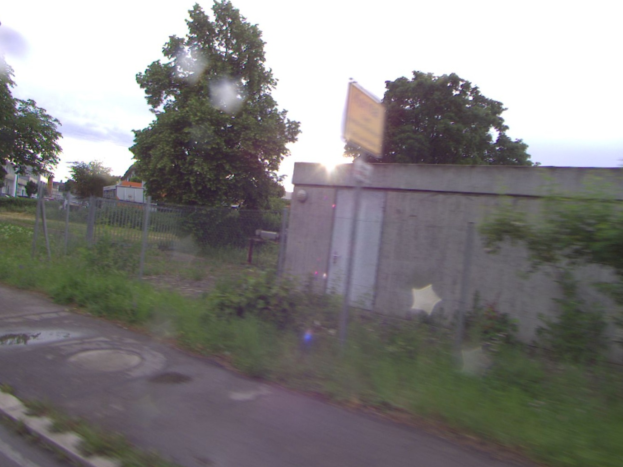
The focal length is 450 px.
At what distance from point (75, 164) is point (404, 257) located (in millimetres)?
54122

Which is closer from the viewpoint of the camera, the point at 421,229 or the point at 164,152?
the point at 421,229

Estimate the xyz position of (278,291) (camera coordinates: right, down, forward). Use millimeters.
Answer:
(-445, 758, 6061)

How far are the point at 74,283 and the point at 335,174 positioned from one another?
225 inches

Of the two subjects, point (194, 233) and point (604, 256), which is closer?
point (604, 256)

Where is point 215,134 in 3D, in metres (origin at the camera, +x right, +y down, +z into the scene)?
(-4.31, -4.29, 20.25)

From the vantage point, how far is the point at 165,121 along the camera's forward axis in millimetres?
20177

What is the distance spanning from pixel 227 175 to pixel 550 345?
617 inches

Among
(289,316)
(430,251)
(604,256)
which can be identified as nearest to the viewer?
(604,256)

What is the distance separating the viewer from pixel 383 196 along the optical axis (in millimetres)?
9631

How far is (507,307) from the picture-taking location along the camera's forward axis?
8.14 metres

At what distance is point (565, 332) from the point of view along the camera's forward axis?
7.59 meters

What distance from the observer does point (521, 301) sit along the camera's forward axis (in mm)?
8021

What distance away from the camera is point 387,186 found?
375 inches

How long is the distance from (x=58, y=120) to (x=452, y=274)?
83.5 feet

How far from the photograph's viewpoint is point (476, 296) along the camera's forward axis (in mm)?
8328

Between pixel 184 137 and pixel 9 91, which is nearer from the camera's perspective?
pixel 184 137

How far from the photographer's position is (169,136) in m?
20.0

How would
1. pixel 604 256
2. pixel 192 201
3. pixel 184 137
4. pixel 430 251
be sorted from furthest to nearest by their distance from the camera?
pixel 192 201 > pixel 184 137 > pixel 430 251 > pixel 604 256

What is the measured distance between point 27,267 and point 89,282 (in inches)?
77.9

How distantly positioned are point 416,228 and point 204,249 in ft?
45.1

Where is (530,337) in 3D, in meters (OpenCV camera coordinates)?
(3.94, 1.80, 7.91)

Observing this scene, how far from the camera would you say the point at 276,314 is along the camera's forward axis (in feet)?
19.7
